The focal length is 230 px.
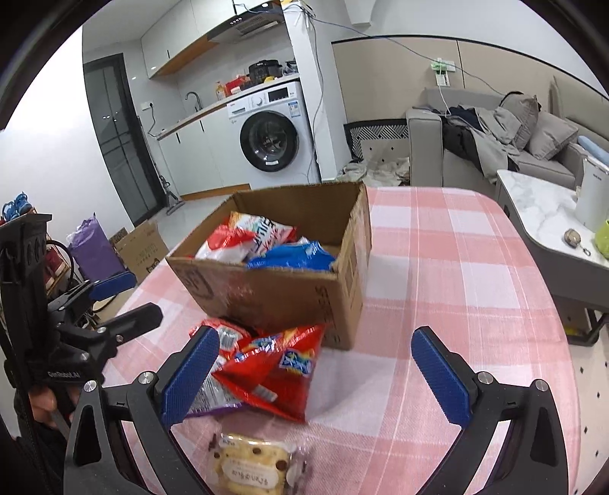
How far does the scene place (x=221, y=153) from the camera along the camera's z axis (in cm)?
193.7

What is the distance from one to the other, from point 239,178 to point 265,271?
2.19 meters

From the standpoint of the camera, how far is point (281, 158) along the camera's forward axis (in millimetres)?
1717

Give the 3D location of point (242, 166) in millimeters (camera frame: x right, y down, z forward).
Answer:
(-675, -904, 1977)

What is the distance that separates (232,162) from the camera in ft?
6.48

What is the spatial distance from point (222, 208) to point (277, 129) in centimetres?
167.0

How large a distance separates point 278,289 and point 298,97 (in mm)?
1722

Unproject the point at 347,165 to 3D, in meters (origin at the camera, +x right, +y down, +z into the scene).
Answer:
(0.278, -0.839, 1.883)

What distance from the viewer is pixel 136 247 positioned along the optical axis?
124.1 centimetres

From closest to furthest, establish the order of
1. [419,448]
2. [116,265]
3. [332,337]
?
[419,448] < [332,337] < [116,265]

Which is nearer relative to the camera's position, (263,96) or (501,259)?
(501,259)

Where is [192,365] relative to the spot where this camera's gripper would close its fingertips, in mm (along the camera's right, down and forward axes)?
(-50, 4, -52)

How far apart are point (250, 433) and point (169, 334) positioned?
0.673 feet

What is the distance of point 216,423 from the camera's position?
0.595 feet

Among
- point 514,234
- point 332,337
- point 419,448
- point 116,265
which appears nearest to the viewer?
point 419,448

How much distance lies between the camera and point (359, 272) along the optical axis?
9.20 inches

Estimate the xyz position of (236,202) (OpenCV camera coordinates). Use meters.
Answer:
(-0.125, -0.096, 0.348)

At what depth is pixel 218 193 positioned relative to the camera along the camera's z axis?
7.533 feet

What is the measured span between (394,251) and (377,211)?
0.420ft

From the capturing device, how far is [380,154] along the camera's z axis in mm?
1922

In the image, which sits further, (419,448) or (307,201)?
(307,201)

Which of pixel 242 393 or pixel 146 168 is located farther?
pixel 146 168

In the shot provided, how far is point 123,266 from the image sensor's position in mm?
1203

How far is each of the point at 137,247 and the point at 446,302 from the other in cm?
169.3

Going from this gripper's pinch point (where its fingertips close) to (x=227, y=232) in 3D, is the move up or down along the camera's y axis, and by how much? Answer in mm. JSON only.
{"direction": "up", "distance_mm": 70}

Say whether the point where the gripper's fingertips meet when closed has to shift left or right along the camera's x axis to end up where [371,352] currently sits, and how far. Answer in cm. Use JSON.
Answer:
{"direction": "right", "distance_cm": 5.6}

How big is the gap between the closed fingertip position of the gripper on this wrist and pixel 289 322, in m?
0.10
